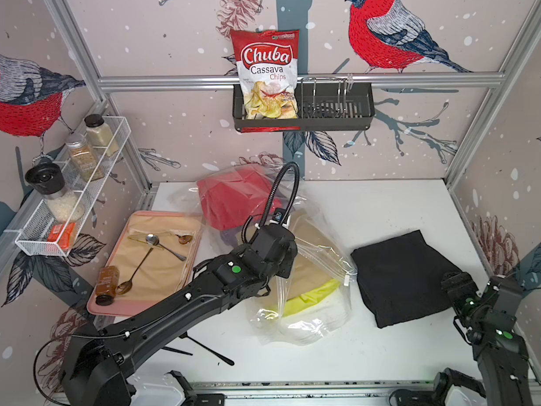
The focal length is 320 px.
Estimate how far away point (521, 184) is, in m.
0.909
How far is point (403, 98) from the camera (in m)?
1.043
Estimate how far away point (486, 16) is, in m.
0.846
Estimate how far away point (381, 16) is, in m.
0.853
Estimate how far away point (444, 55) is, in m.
0.929
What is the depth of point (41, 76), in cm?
76.2
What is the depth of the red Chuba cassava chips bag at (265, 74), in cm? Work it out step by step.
Endpoints: (265, 29), (265, 118)
Physical span ≈ 22.7 cm
Span in the image = 118 - 29 = 89 px
Distance from the camera = focal length · physical span / span in the image = 320 · 22.7 / 89 = 81.6 cm
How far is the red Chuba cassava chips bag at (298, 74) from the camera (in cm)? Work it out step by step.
Endpoints: (297, 118), (300, 30)
Physical span ≈ 22.7 cm
Span in the image = √((300 - 297)² + (118 - 30)²) = 88 px
Distance from the camera = focal length · physical span / span in the image = 320 · 22.7 / 88 = 82.5 cm
